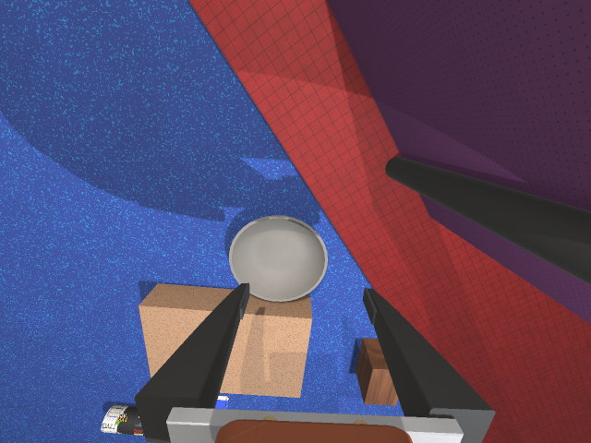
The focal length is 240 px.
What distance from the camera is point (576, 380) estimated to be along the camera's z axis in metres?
1.458

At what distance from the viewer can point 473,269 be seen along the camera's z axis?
117.4 cm

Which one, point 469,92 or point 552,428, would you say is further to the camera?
point 552,428

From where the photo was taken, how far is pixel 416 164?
797 millimetres

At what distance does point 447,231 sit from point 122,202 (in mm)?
1212

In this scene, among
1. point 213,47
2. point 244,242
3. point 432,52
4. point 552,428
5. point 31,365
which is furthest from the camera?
point 552,428

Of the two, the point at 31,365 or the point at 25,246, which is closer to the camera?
the point at 25,246

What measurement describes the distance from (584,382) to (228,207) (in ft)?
7.827

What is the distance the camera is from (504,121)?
1.334ft

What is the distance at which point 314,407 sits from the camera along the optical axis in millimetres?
392

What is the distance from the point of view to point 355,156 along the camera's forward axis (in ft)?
3.212

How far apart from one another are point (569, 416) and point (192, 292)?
8.491 feet

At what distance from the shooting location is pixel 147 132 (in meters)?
0.240

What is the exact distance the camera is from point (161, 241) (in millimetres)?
284

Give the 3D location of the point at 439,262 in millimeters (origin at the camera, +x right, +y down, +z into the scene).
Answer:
(685, 196, 1159)

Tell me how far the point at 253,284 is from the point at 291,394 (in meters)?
0.163

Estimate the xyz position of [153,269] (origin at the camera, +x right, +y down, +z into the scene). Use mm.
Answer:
(-173, 58, 297)
